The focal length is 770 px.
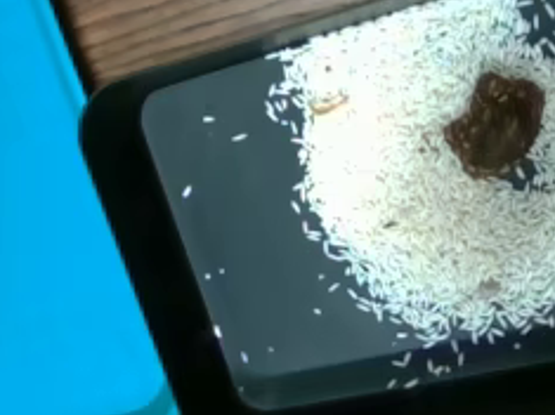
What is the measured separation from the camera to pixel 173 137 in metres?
0.348

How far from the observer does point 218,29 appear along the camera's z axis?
332 millimetres

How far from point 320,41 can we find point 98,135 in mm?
101

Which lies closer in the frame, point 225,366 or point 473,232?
point 473,232

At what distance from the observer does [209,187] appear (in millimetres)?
351

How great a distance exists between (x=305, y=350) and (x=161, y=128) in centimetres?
12.4

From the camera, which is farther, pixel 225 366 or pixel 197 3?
pixel 225 366

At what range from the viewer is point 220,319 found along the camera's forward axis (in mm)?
371

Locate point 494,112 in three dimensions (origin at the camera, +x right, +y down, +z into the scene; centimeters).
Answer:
(8.7, -3.8, 30.4)

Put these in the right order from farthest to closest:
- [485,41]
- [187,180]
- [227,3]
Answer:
[187,180] → [227,3] → [485,41]

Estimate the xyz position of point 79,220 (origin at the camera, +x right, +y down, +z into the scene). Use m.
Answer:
(-0.095, 0.006, 0.372)

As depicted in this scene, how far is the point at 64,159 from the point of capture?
1.196 ft

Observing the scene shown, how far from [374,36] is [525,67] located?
2.43 inches

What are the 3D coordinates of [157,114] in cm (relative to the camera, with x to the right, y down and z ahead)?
(-5.4, -4.2, 34.6)

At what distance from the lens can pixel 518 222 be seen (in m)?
0.323

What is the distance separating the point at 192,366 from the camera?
1.188 ft

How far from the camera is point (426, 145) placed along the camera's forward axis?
32.1 cm

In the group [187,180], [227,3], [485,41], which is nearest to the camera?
[485,41]

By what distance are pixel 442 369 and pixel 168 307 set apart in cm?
12.9

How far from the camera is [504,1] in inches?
11.71

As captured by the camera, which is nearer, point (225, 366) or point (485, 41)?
point (485, 41)

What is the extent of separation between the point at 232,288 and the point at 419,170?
0.105 m

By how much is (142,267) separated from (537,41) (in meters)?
0.193
